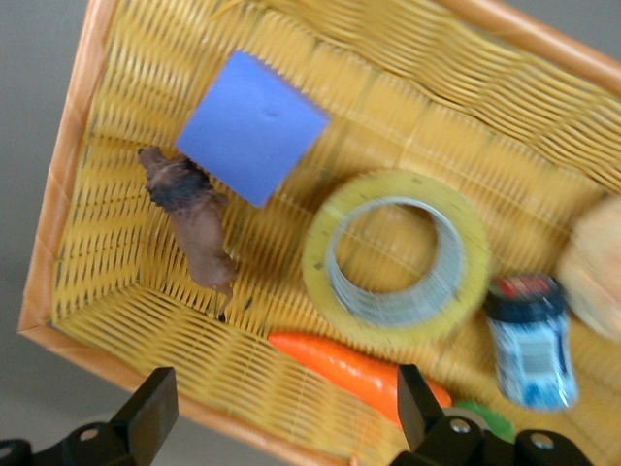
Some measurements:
<question>Planning a pinch grasp on the tape: how wide is it?</question>
<answer>~11.1 centimetres</answer>
<question>Taking depth into account, what's the distance between the tape at (419, 313) and the brown basket at (509, 120)?</question>
<answer>~13.3 centimetres</answer>
<question>Compute the depth of the brown basket in camera coordinates.</question>
<answer>~23.1 centimetres</answer>
